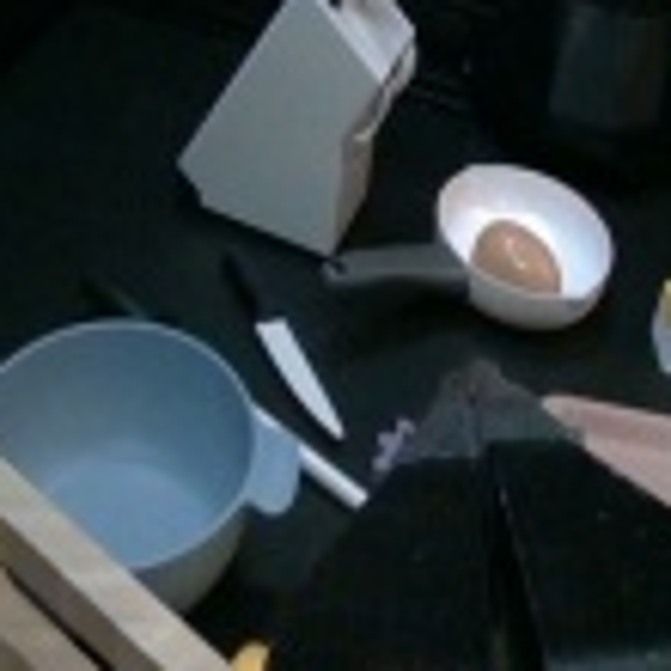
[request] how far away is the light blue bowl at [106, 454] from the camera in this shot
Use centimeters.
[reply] 45.3 centimeters
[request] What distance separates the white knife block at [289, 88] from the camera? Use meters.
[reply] 0.545 meters
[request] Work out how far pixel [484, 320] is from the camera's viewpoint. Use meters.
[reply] 0.561 meters
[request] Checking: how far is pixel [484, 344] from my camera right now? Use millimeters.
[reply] 547 millimeters
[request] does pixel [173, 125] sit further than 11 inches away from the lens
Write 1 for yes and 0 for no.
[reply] 1
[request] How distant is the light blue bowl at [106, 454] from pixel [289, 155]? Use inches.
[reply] 7.0 inches
